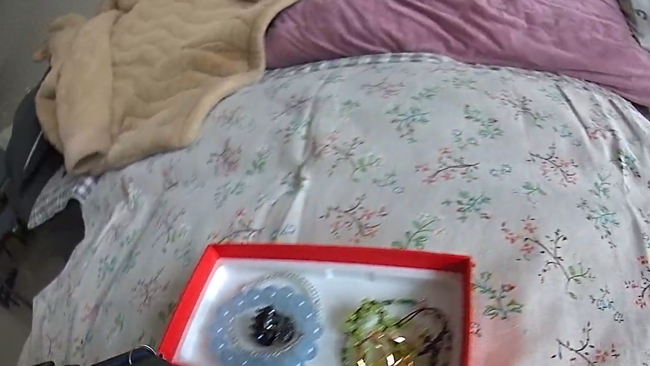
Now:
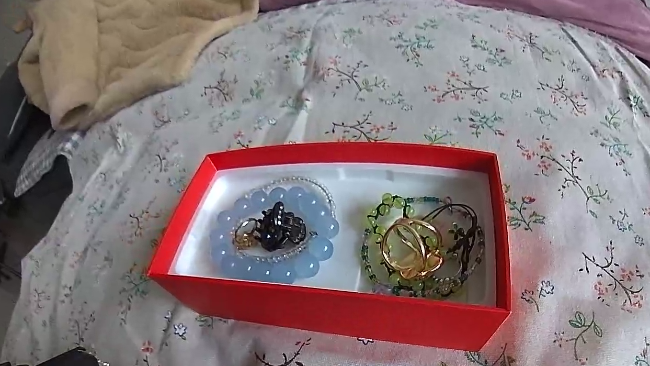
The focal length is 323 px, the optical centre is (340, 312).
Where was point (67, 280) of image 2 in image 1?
[78, 334]
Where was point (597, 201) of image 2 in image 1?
[578, 281]
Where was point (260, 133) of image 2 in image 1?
[261, 212]
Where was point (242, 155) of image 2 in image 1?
[241, 248]
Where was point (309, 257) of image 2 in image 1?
[295, 357]
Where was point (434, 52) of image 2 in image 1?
[428, 126]
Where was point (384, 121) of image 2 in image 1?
[376, 205]
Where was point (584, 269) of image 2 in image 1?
[557, 356]
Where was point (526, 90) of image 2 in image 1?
[516, 163]
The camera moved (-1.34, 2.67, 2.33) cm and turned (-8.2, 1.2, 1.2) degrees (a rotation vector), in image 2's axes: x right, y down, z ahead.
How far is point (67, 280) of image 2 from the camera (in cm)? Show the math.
Same point in image 1: (78, 334)
Lens distortion: too large to triangulate
Depth ≈ 26.8 cm
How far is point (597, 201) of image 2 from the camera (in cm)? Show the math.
Same point in image 1: (578, 281)
Lens distortion: too large to triangulate
Depth ≈ 17.0 cm
